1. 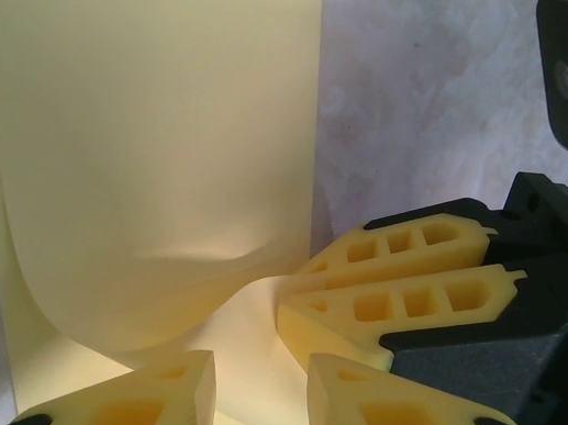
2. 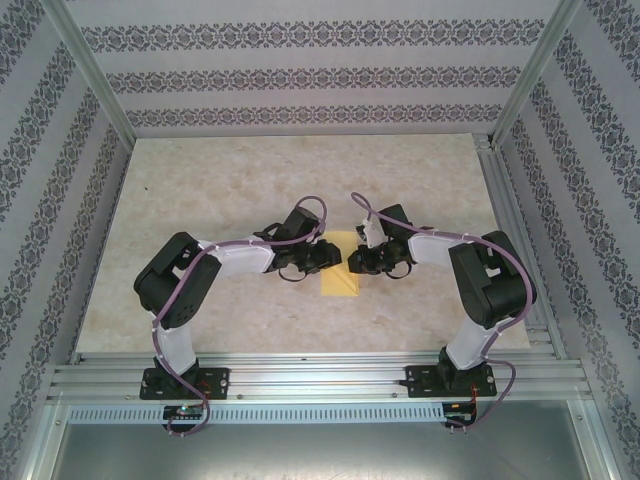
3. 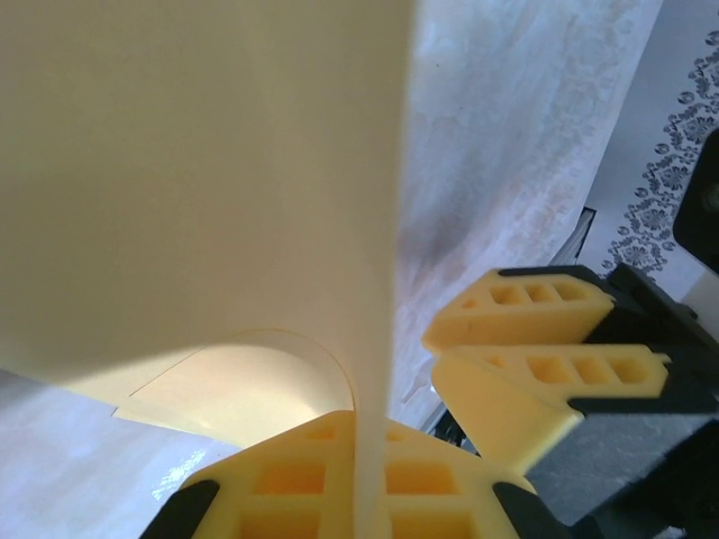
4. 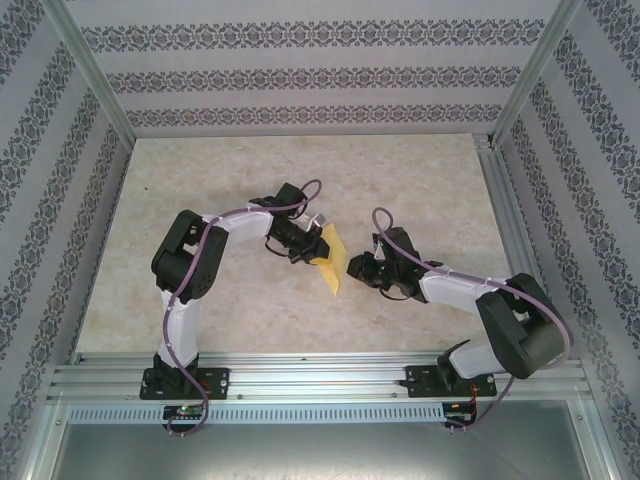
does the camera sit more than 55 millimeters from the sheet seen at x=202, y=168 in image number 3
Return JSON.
{"answer": true}

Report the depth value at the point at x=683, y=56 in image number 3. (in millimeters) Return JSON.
{"answer_mm": 469}

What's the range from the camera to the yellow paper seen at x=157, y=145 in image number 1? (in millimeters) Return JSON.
{"answer_mm": 104}

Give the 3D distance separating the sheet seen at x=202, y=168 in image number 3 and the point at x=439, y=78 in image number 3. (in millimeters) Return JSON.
{"answer_mm": 92}

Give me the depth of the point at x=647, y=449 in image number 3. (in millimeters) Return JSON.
{"answer_mm": 102}

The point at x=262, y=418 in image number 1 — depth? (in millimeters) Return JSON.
{"answer_mm": 136}

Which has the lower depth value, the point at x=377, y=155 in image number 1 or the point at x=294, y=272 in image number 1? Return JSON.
{"answer": "point at x=294, y=272 in image number 1"}

